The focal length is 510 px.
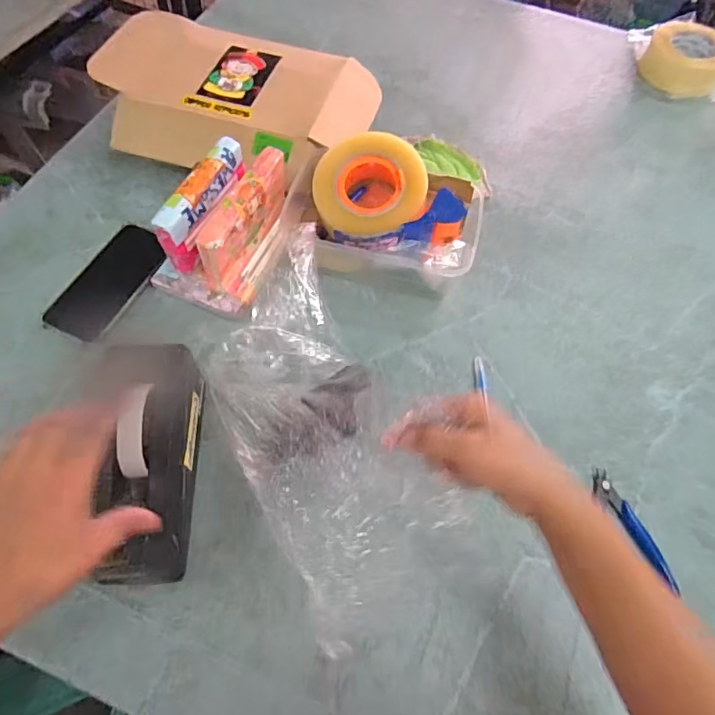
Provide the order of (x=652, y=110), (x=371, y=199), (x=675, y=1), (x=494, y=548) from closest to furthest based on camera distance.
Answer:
(x=494, y=548)
(x=371, y=199)
(x=652, y=110)
(x=675, y=1)

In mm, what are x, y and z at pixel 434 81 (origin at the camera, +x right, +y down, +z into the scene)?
(128, -460, 837)

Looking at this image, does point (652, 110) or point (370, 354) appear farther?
point (652, 110)

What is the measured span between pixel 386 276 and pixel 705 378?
0.393 meters

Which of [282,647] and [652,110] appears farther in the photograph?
[652,110]

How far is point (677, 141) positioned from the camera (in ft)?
2.605

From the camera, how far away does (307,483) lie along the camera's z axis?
15.17 inches

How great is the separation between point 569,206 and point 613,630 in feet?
1.842

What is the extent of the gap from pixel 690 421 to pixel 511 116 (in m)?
0.515

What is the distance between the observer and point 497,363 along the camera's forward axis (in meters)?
0.596

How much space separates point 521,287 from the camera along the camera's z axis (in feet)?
2.125

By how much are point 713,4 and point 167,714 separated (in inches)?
100.81

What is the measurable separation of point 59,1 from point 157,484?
3.939ft

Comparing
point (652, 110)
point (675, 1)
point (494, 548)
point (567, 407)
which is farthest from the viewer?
point (675, 1)

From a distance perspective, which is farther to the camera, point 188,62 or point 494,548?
point 188,62

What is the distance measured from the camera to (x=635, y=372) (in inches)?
23.81

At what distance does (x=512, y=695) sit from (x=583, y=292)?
445 mm

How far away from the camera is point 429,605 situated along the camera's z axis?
48.1cm

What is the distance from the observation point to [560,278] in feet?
2.147

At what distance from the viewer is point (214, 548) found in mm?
491

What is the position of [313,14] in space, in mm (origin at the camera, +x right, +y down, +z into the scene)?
(-82, -636, 925)

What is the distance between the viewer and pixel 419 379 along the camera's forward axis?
22.87 inches

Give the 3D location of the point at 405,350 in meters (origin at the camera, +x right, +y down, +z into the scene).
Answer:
(0.056, -0.010, 0.599)
